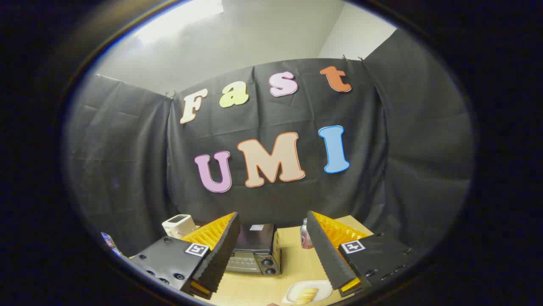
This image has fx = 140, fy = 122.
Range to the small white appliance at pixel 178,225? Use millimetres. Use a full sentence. Looking through the camera, the small white appliance at pixel 178,225 is about 540 millimetres away.
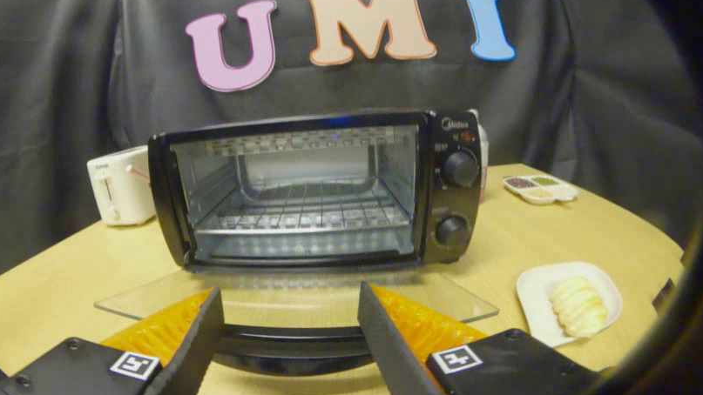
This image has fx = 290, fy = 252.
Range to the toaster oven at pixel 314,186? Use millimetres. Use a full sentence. Looking through the camera, the toaster oven at pixel 314,186 is about 505 millimetres away.
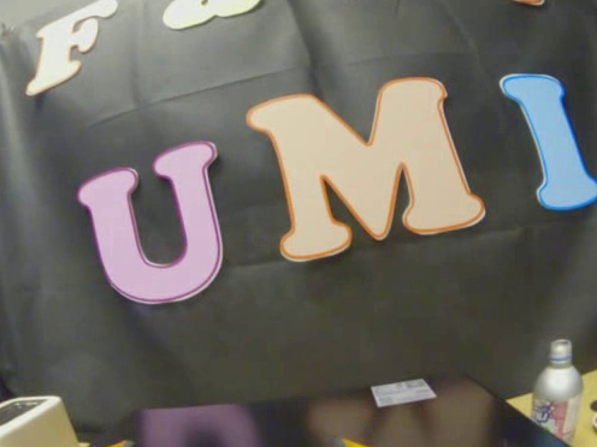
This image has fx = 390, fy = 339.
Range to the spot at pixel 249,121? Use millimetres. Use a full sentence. Looking through the camera, the spot at pixel 249,121 is about 666 millimetres away.
